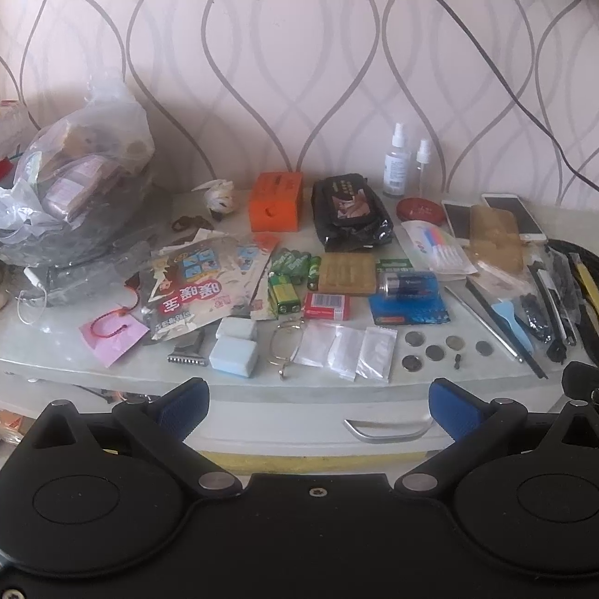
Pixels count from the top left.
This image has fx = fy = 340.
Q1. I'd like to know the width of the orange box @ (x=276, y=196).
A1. 0.069m

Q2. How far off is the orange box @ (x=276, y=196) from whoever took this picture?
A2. 0.439m

